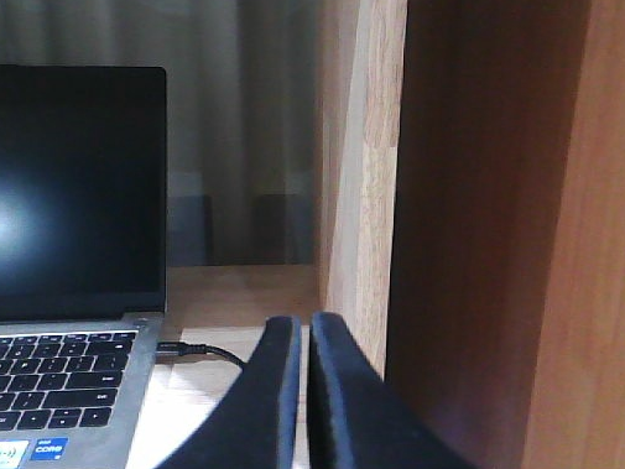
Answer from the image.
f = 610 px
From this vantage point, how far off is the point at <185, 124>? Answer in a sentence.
The camera is separated from the point at <185, 124> by 67.9 cm.
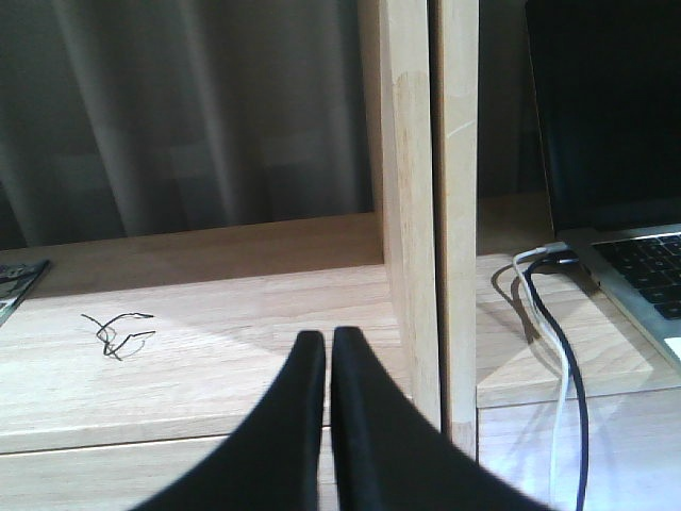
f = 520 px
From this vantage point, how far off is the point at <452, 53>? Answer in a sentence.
The camera is separated from the point at <452, 53> by 25.1 cm.
